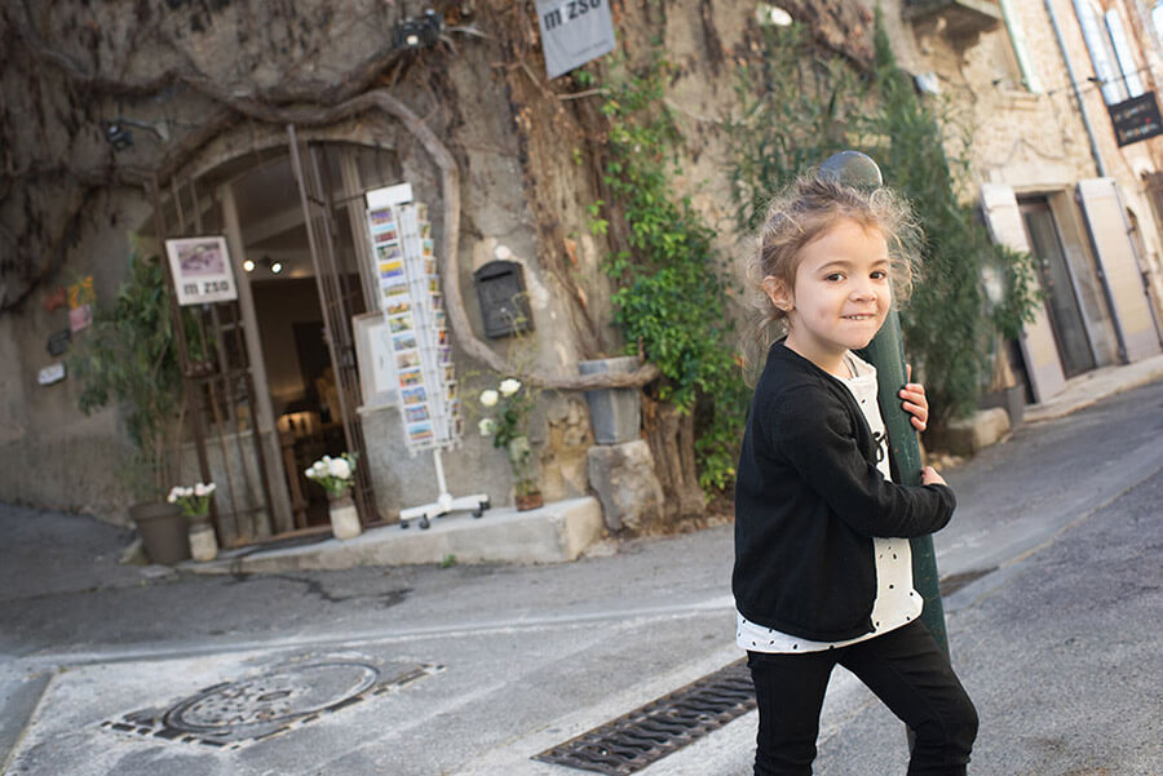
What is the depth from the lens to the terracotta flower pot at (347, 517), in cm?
750.8
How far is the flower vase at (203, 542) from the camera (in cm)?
789.1
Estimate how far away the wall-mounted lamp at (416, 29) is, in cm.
707.8
